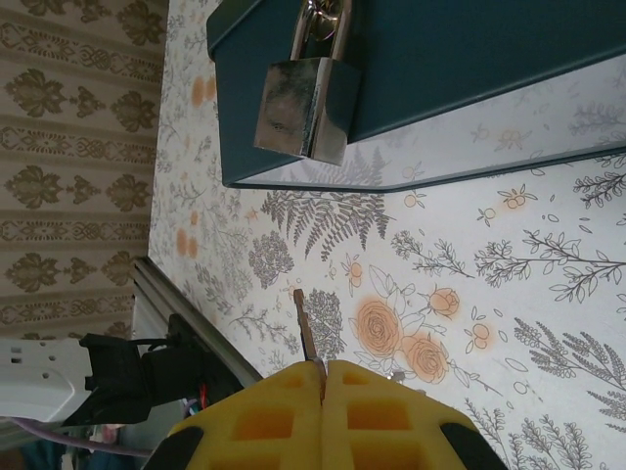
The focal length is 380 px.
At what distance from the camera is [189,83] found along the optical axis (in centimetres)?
51.3

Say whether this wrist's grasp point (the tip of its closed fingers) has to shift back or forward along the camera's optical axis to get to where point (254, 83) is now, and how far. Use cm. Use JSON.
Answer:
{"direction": "forward", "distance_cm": 4.5}

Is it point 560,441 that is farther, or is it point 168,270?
point 168,270

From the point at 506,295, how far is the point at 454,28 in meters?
0.157

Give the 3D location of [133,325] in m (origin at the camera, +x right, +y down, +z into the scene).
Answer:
(-0.345, 0.172, 0.718)

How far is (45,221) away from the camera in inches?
23.99

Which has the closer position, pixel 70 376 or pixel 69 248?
pixel 70 376

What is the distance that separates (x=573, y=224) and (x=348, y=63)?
5.42 inches

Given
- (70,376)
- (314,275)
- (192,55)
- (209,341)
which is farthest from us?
(192,55)

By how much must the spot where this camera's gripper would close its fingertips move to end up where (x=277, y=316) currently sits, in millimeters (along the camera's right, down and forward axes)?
(-37, 41, 264)

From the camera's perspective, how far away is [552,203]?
0.593ft

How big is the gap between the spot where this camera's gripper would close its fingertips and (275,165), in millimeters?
70

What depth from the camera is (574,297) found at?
17.4 centimetres

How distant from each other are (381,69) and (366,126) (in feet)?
0.047

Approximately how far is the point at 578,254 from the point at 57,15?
2.330ft

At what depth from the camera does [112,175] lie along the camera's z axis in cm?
65.4

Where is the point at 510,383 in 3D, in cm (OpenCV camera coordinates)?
(10.1, 7.7, 19.6)

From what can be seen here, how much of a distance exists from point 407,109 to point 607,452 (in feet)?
0.591

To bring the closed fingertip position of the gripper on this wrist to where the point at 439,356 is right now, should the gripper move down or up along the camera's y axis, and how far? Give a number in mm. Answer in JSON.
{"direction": "down", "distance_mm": 38}

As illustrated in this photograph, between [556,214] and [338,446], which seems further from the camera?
[556,214]

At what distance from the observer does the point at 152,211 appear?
25.20 inches

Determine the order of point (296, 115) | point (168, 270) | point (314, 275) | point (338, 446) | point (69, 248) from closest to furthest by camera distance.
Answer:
point (338, 446), point (296, 115), point (314, 275), point (168, 270), point (69, 248)

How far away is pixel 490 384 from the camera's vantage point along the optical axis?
0.204 meters

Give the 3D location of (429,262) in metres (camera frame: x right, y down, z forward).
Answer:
(0.069, 0.017, 0.233)

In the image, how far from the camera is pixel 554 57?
0.224 feet

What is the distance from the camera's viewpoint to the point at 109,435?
70.3 cm

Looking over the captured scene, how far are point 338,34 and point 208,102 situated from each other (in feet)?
1.355
